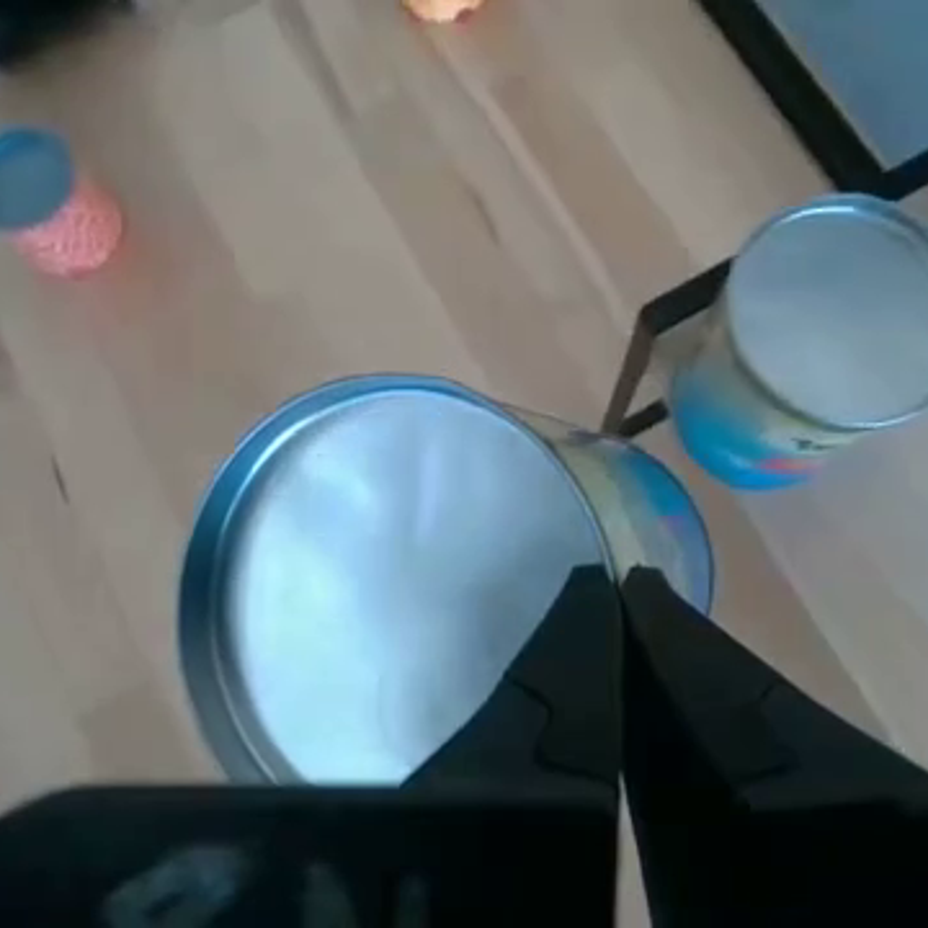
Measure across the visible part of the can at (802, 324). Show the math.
Actual size ~ 6.2 cm
Endpoints: (752, 237), (864, 431)
Size in pixels = sqrt((864 - 752)**2 + (431 - 237)**2) = 224 px
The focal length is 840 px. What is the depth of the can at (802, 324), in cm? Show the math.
Depth = focal length * actual size / size in pixels = 840 * 6.2 / 224 = 23.2 cm
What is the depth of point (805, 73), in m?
0.502
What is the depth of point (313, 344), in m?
0.487
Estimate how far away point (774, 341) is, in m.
0.228
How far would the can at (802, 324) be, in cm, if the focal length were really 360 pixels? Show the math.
Depth = focal length * actual size / size in pixels = 360 * 6.2 / 224 = 10.0 cm
